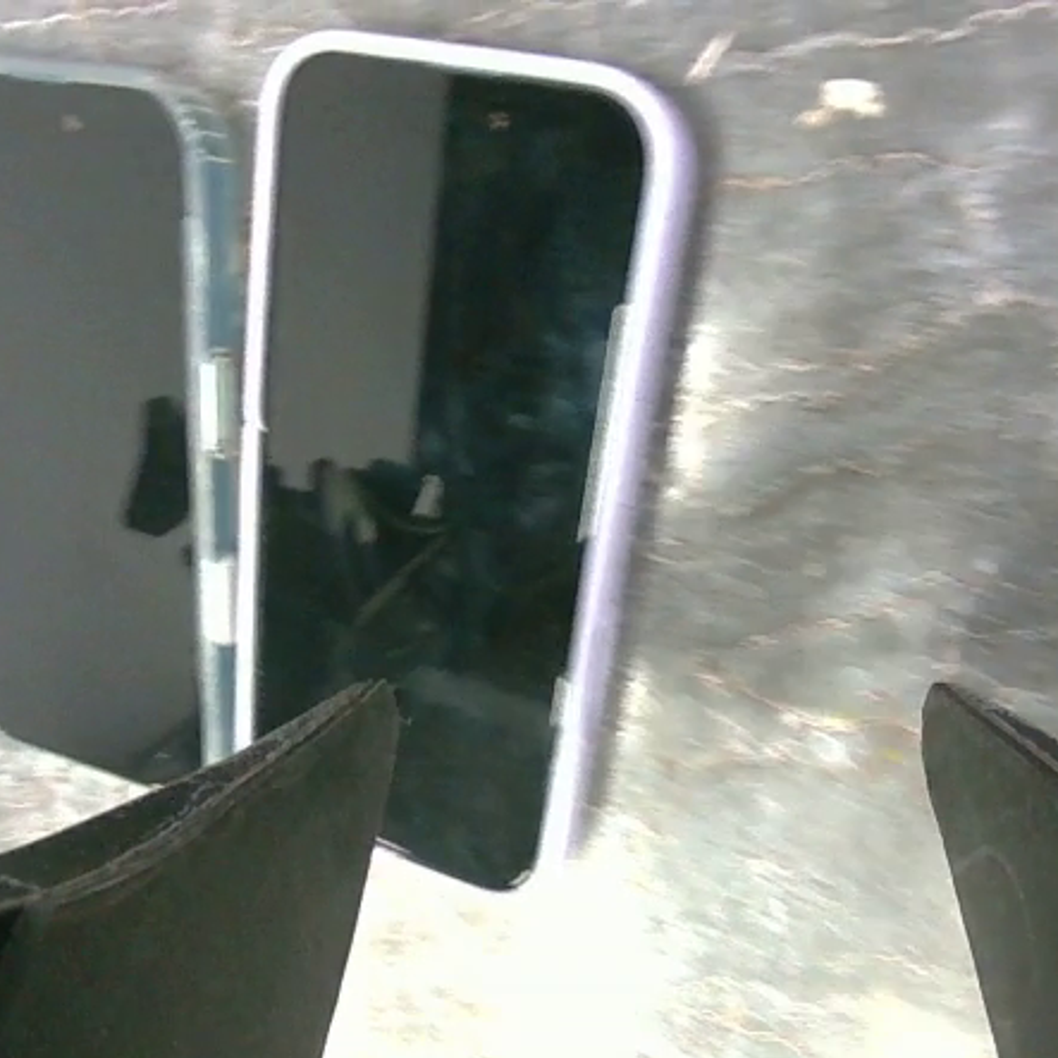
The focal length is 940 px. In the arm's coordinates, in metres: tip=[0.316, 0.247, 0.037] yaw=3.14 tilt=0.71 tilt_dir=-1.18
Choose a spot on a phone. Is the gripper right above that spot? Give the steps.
Phone: at (469, 232)
Spot straight below the gripper: (698, 662)
Offset right in the image ~ -0.036 m
Offset up in the image ~ 0.075 m
Image right, in the arm's axes = (cos(yaw), sin(yaw)) = (cos(3.14), sin(3.14)) = (-1.000, 0.002)
Image up, in the arm's axes = (-sin(yaw), cos(yaw)) = (-0.002, -1.000)
Move = offset right * image right + offset up * image up = -0.036 * (-1.000, 0.002) + 0.075 * (-0.002, -1.000) = (0.036, -0.075) m
Target = tip + move = (0.316, 0.247) + (0.036, -0.075) = (0.352, 0.172) m
Length of the move = sqrt(0.036**2 + (-0.075)**2) = 0.083 m
Lined up (within 0.02 m)? 0.083 >= 0.02, so no
